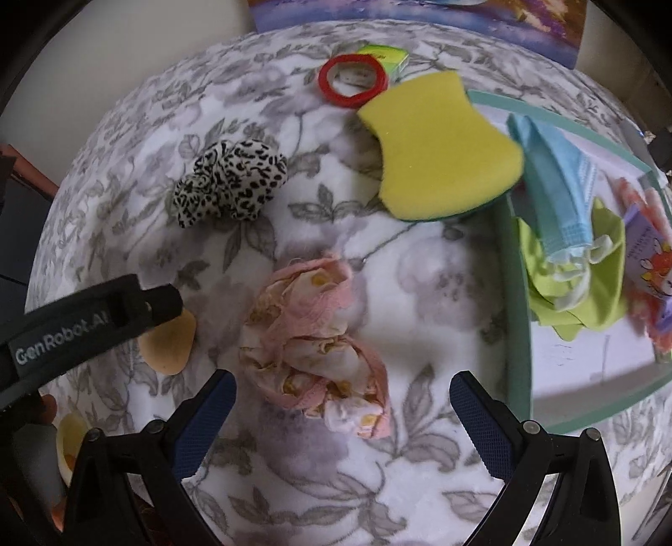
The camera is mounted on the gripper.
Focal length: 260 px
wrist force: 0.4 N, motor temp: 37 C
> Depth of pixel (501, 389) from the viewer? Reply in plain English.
About 11.9 cm.
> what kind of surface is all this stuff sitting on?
White and grey floral cloth
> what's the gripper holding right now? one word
Nothing
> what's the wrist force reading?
0.4 N
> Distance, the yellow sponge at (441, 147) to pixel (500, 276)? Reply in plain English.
Around 8.1 cm.
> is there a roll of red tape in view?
Yes, there's a red roll near the top.
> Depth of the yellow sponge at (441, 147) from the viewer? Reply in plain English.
That's 10.7 cm.
